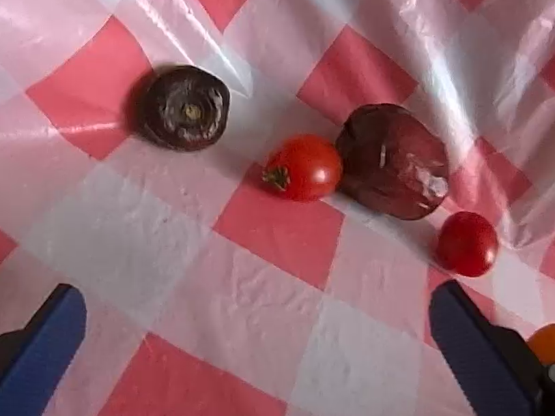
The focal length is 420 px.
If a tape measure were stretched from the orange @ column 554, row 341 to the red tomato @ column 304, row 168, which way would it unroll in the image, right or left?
left

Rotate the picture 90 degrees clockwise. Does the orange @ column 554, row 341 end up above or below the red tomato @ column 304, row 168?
below

